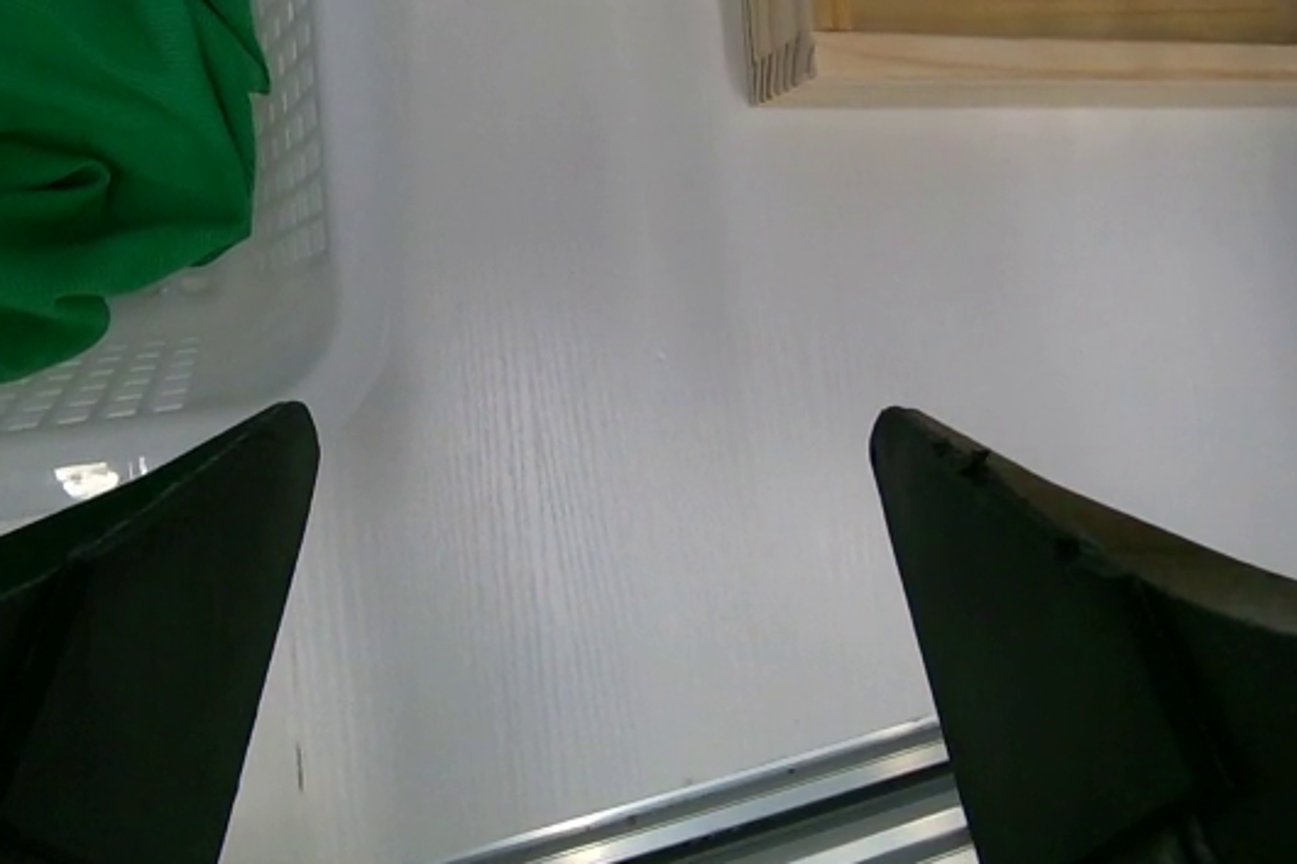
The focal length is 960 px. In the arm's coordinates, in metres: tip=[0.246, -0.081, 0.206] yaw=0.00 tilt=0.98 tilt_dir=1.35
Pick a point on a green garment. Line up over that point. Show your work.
Green garment: at (20, 42)
Going straight down, the gripper lands at: (426, 391)
Error right in the picture ≈ -0.112 m
Error up in the picture ≈ 0.085 m
Picture right, in the arm's axes = (cos(yaw), sin(yaw)) = (cos(0.00), sin(0.00)) = (1.000, 0.000)
Picture up, in the arm's axes = (-sin(yaw), cos(yaw)) = (0.000, 1.000)
Move = error right × picture right + error up × picture up = -0.112 × (1.000, 0.000) + 0.085 × (0.000, 1.000) = (-0.112, 0.085) m
New position = tip + move = (0.246, -0.081) + (-0.112, 0.085) = (0.134, 0.004) m
Distance to move = √((-0.112)² + 0.085²) = 0.141 m
Lined up before the move (within 0.02 m)? 0.141 ≥ 0.02, so no
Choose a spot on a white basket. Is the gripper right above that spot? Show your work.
White basket: at (302, 189)
Going straight down, the gripper lands at: (426, 391)
Error right in the picture ≈ -0.045 m
Error up in the picture ≈ 0.054 m
Picture right, in the arm's axes = (cos(yaw), sin(yaw)) = (cos(0.00), sin(0.00)) = (1.000, 0.000)
Picture up, in the arm's axes = (-sin(yaw), cos(yaw)) = (0.000, 1.000)
Move = error right × picture right + error up × picture up = -0.045 × (1.000, 0.000) + 0.054 × (0.000, 1.000) = (-0.045, 0.054) m
New position = tip + move = (0.246, -0.081) + (-0.045, 0.054) = (0.201, -0.027) m
Distance to move = √((-0.045)² + 0.054²) = 0.070 m
Lined up (within 0.02 m)? 0.070 ≥ 0.02, so no
